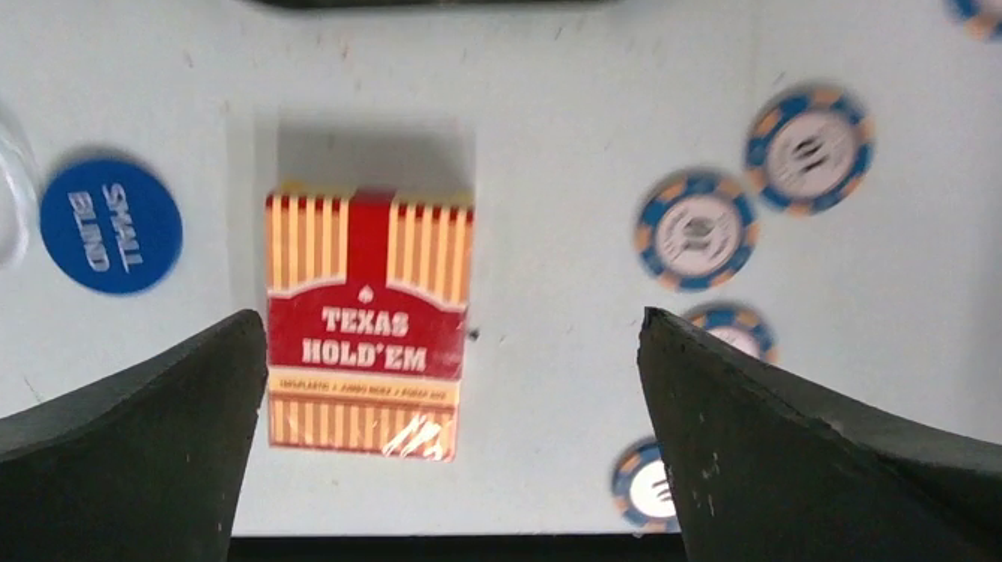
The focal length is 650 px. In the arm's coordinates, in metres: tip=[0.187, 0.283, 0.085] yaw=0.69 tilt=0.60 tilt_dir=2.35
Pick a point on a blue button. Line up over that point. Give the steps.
Blue button: pixel (111, 226)
Where the gripper would land: (464, 256)
Gap right in the picture ~ -0.123 m
Gap up in the picture ~ 0.005 m
Picture right, in the arm's axes = (cos(yaw), sin(yaw)) = (cos(0.69), sin(0.69)) = (0.771, 0.637)
Picture up, in the arm's axes = (-sin(yaw), cos(yaw)) = (-0.637, 0.771)
Move = gap right * picture right + gap up * picture up = -0.123 * (0.771, 0.637) + 0.005 * (-0.637, 0.771) = (-0.098, -0.074) m
New position = tip + move = (0.187, 0.283) + (-0.098, -0.074) = (0.089, 0.209) m
Length of the move = sqrt((-0.098)**2 + (-0.074)**2) = 0.123 m
Already lined up (within 0.02 m)? 0.123 >= 0.02, so no
